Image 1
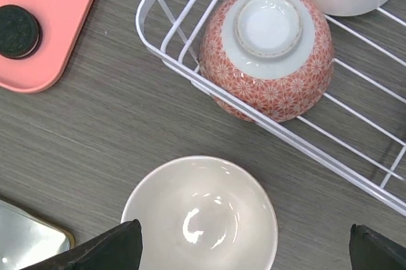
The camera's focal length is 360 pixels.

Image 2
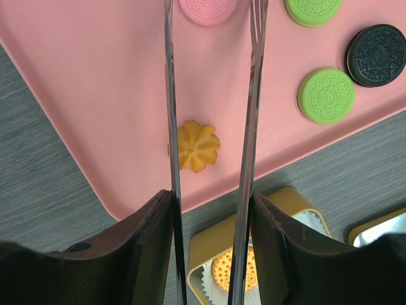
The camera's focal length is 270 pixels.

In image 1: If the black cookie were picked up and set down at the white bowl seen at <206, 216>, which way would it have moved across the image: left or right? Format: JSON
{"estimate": "right"}
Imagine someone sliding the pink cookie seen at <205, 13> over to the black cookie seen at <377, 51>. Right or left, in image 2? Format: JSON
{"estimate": "right"}
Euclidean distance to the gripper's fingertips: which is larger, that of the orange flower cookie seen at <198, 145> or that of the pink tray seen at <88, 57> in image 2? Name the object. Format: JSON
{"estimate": "pink tray"}
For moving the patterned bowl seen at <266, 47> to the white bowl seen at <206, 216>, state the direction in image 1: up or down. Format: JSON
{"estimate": "down"}
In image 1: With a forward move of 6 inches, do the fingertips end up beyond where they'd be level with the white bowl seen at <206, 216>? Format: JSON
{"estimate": true}
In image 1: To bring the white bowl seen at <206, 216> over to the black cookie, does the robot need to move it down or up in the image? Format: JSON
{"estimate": "up"}
